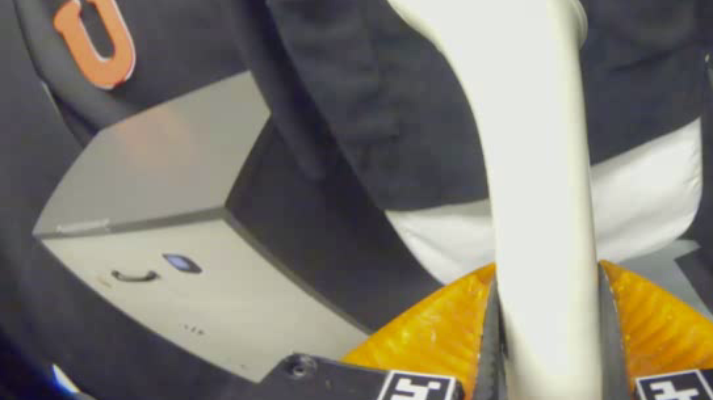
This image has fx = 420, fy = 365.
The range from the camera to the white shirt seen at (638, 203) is 0.352 m.
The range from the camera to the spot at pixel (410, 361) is 0.100 m.
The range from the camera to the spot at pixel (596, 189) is 0.354 m.
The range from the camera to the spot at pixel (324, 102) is 0.359 m.
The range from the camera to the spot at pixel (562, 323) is 0.110 m.
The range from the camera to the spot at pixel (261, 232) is 0.388 m.
